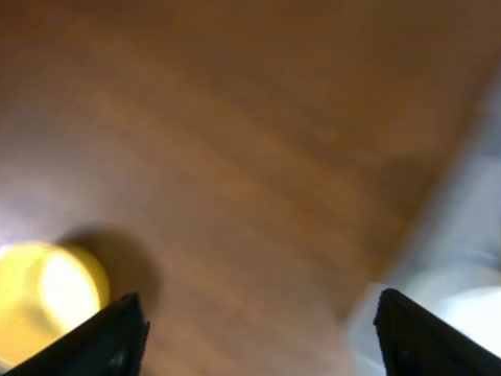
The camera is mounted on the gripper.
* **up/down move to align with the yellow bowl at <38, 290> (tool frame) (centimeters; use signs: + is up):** -17.8
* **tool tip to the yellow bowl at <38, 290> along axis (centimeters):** 19.7
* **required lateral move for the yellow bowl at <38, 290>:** left
